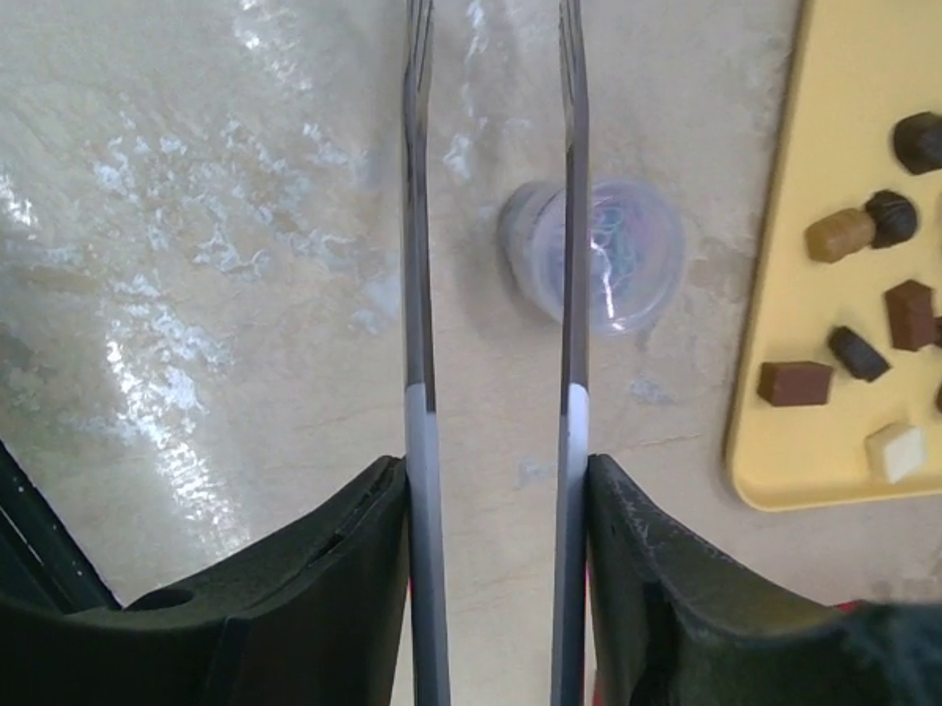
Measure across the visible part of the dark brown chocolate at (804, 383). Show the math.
Actual size ≈ 3.6 cm
Edge pixels: (760, 383), (829, 383)
Size in the image = 829 - 760 = 69 px
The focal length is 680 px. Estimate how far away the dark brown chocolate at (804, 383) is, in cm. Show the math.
Distance from the camera = focal length × actual size / size in the image = 680 × 3.6 / 69 = 35.5 cm
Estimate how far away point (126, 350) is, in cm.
25.0
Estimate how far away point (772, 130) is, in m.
0.316
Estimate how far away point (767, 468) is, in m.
0.371
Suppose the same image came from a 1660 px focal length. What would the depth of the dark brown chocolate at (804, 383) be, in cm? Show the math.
Distance from the camera = focal length × actual size / size in the image = 1660 × 3.6 / 69 = 86.6 cm
